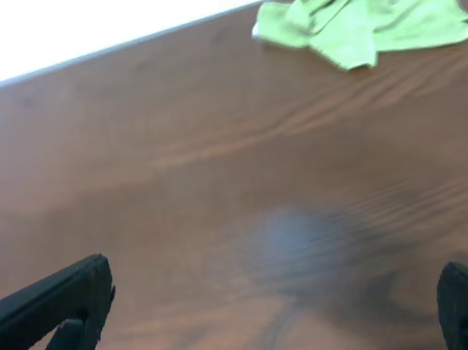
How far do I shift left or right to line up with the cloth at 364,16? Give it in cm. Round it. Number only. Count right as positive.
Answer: 12
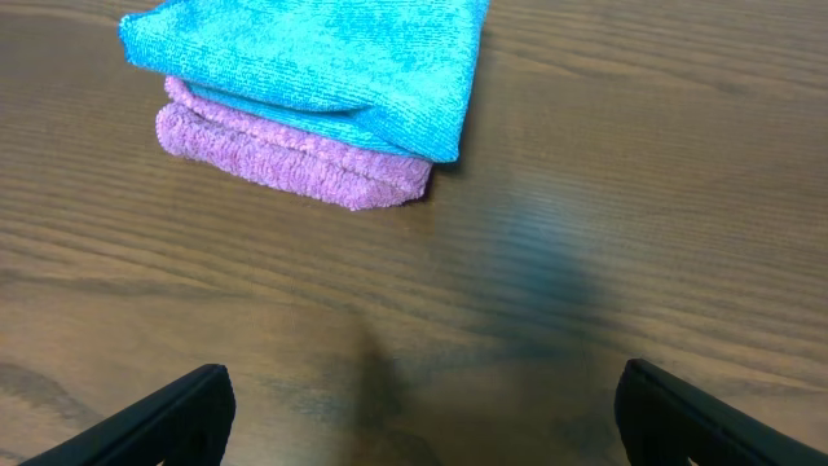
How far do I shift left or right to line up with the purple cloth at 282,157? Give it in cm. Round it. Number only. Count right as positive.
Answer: -7
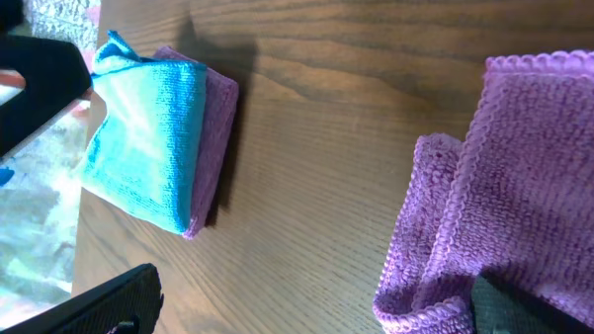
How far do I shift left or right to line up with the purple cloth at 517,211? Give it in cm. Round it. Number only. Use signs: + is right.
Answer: 6
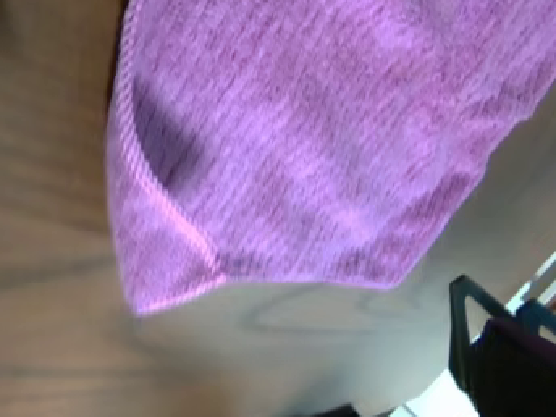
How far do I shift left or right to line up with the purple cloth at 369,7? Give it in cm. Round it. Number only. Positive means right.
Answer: 6
